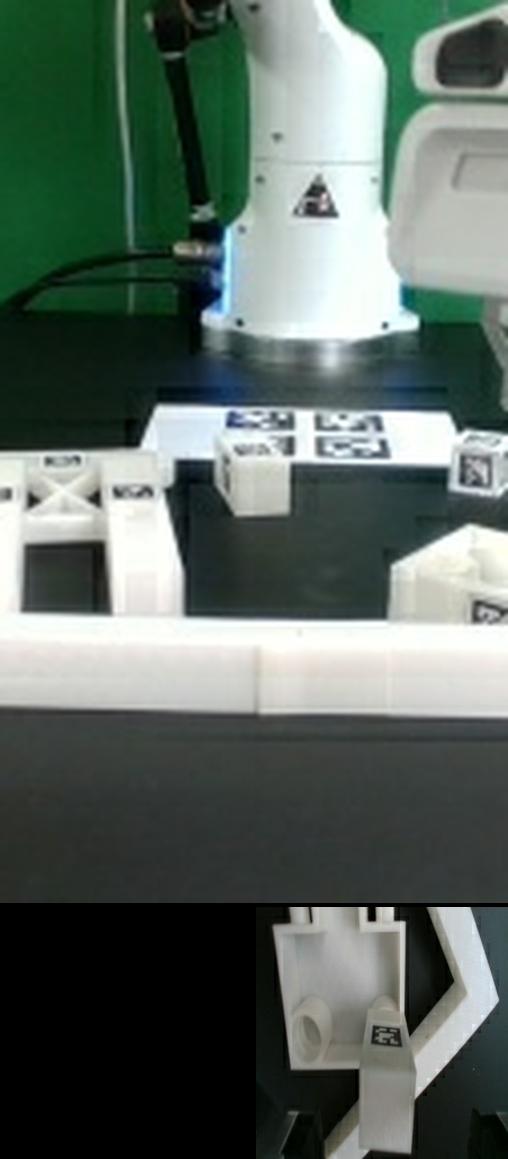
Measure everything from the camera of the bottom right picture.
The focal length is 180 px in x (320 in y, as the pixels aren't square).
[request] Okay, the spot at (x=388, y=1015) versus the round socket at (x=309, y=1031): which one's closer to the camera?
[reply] The nearer one is the spot at (x=388, y=1015).
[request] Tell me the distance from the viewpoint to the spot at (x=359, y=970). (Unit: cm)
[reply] Approximately 17.2 centimetres.
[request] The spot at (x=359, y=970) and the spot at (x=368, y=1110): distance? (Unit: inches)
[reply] I'd say 3.8 inches.
